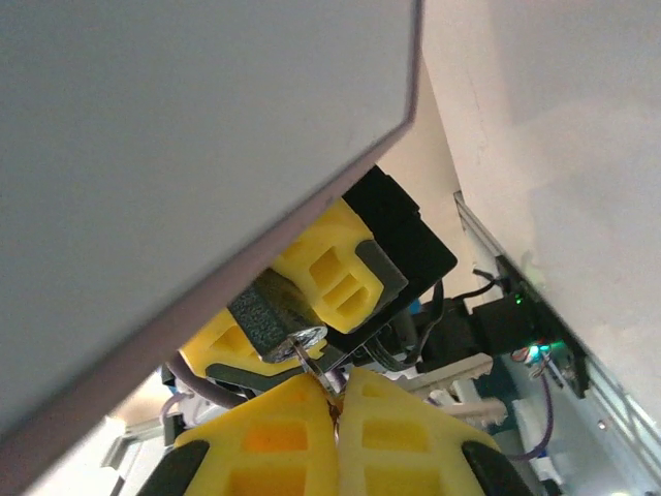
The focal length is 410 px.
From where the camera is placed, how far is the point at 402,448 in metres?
0.069

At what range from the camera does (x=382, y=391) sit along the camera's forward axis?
0.081m

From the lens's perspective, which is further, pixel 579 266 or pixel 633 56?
pixel 579 266

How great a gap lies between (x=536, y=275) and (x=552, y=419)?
27.3 centimetres

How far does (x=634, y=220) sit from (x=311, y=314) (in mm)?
206

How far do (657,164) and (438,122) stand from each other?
519 millimetres

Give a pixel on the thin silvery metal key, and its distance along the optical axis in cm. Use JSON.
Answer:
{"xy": [318, 375], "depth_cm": 8.8}

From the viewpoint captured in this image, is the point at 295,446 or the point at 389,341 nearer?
the point at 295,446

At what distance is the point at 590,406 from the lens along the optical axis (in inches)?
15.43

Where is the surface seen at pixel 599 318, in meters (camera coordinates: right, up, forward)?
(0.206, -0.055, 0.303)

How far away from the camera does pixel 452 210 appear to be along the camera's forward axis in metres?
0.752

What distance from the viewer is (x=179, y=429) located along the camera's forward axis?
0.374 meters

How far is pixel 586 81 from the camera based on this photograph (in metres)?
0.211

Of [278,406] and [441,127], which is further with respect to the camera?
[441,127]

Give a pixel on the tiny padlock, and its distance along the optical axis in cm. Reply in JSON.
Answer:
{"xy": [271, 319], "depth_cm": 8.2}

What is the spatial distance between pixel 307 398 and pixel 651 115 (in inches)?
7.62

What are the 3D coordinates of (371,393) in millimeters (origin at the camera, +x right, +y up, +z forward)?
(9, -29, 81)

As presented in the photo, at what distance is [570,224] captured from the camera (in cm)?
29.4

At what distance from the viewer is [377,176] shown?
0.517ft
